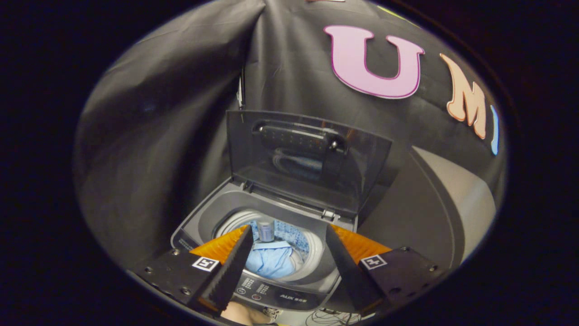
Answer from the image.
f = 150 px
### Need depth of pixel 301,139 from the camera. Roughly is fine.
25 centimeters

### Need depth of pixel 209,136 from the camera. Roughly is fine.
40 centimeters

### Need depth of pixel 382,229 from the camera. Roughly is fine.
23 centimeters

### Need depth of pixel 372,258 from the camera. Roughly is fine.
7 centimeters

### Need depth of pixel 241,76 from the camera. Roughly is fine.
39 centimeters

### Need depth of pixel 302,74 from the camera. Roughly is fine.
37 centimeters

